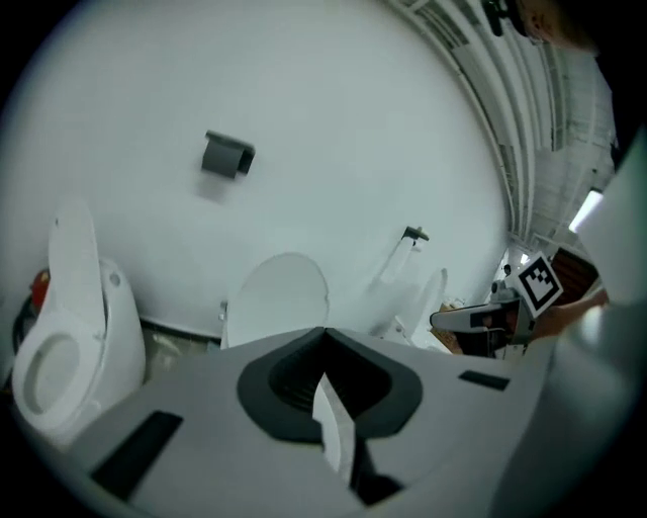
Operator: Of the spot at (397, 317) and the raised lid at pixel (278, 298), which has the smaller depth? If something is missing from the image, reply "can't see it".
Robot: raised lid at pixel (278, 298)
